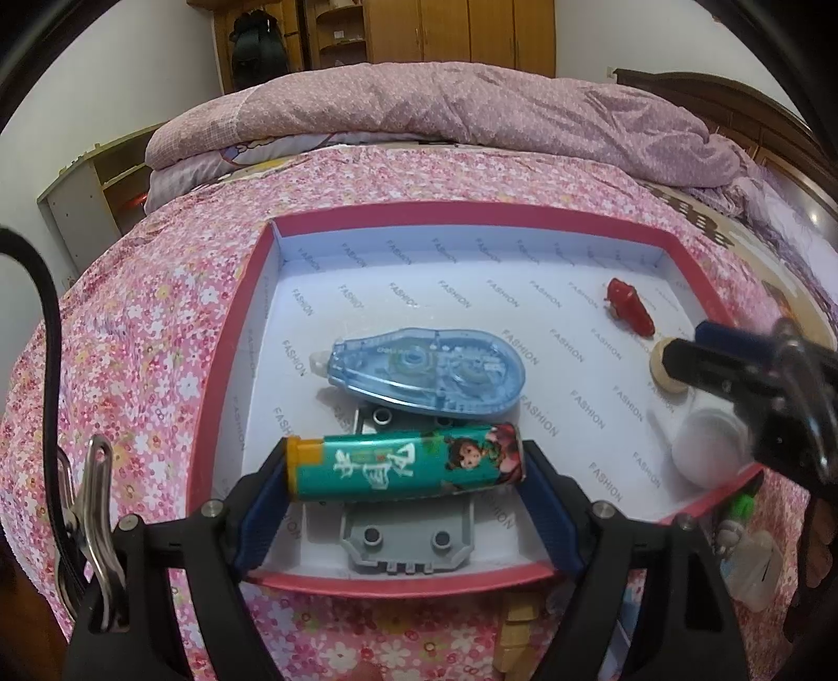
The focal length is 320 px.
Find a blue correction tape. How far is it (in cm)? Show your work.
Pixel: (428, 373)
Edges: (327, 360), (525, 381)
Span in pixels = sqrt((525 - 327)^2 + (381 - 360)^2) = 199 px
Physical span: about 8.0 cm
Distance from the camera = focal length * physical span / span in pixels = 320 * 8.0 / 199 = 12.9 cm
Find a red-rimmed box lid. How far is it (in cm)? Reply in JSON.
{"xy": [225, 335], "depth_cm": 12.0}
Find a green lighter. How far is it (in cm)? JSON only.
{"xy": [404, 463], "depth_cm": 9.7}
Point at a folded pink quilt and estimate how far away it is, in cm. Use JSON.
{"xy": [446, 104], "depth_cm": 50.6}
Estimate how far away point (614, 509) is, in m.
0.066
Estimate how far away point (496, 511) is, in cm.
10.8
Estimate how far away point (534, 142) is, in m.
0.495
